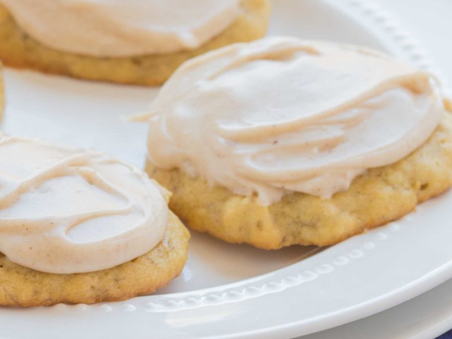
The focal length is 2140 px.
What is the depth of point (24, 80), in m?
0.51
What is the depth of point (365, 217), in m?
0.44
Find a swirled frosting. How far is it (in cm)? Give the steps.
Position in the image: (290, 117)
Edge pixels: (150, 126), (442, 105)
Apparent size = √((442 − 150)² + (126 − 105)²) = 293 px
Actual size ≈ 6.2 cm
Distance from the camera = focal length × actual size ÷ apparent size = 2140 × 6.2 ÷ 293 = 45.3 cm
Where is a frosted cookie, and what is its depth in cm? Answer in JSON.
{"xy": [16, 224], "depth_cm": 41.6}
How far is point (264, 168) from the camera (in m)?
0.44
